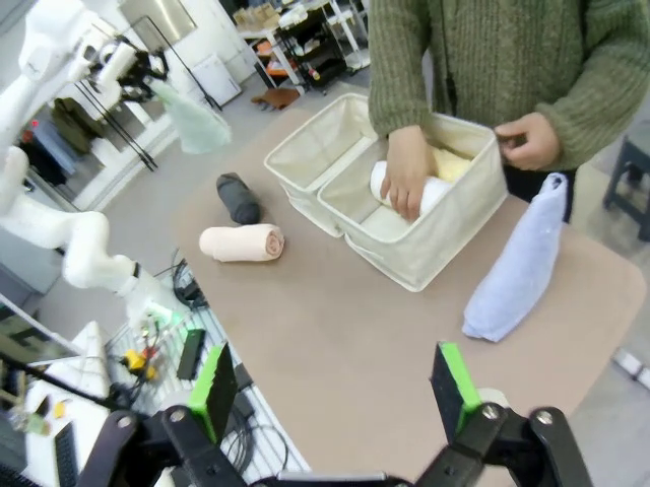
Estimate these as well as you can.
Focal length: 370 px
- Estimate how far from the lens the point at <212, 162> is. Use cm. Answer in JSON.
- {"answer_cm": 322.5}
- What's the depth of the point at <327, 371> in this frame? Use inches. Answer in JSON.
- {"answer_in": 23.9}
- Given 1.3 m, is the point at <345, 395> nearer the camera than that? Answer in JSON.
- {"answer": true}
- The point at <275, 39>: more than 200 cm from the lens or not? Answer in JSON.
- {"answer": true}
